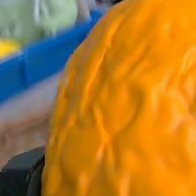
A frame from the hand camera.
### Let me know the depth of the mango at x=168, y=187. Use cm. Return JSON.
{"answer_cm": 6.0}

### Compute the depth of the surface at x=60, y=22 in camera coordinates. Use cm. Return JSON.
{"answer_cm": 59.1}

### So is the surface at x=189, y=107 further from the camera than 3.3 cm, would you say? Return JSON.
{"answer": true}

